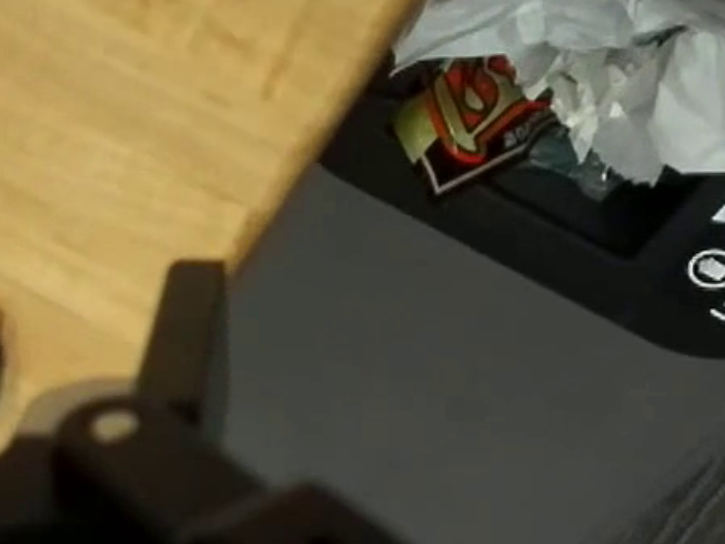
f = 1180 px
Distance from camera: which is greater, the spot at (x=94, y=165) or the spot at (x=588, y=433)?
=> the spot at (x=588, y=433)
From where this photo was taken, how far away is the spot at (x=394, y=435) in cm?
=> 129.5 cm
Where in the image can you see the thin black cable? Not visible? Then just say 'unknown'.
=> unknown
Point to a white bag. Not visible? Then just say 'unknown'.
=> (x=691, y=63)
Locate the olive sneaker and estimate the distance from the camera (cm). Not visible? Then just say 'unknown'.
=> unknown
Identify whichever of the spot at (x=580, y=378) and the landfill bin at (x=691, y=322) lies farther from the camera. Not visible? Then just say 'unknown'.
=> the spot at (x=580, y=378)
